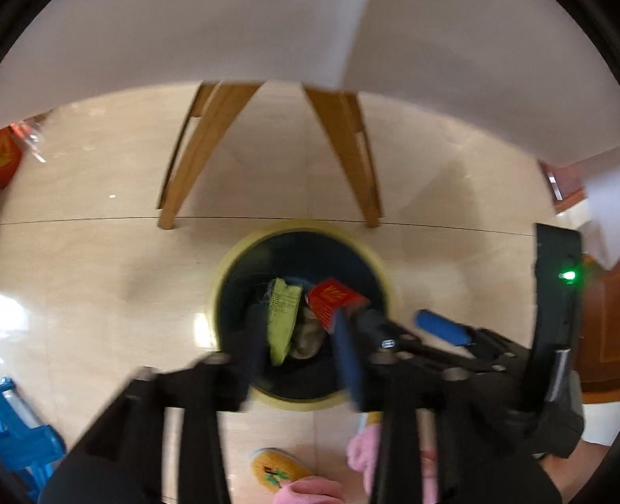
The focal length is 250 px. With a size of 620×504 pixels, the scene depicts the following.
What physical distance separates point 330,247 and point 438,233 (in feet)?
1.451

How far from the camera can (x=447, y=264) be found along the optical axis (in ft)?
2.013

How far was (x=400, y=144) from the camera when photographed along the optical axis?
707 millimetres

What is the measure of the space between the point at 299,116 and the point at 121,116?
0.658m

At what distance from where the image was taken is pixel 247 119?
2.111 feet

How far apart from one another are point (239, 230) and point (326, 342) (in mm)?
314

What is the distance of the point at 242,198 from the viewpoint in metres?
0.573

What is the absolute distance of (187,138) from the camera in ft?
1.964

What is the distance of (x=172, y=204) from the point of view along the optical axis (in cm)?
39.9

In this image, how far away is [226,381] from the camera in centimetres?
7.0

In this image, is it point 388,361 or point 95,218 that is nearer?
point 388,361

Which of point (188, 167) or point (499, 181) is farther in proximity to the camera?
point (499, 181)

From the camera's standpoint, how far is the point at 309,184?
2.004 feet

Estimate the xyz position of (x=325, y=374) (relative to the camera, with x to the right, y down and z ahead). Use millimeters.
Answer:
(25, 193, 356)

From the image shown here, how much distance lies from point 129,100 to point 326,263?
955mm

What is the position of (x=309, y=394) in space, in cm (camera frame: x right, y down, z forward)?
(0.1, 18.3, 27.8)

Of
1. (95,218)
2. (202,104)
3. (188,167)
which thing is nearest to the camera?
(188,167)

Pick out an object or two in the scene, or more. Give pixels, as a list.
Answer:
- hanging white tablecloth (447, 68)
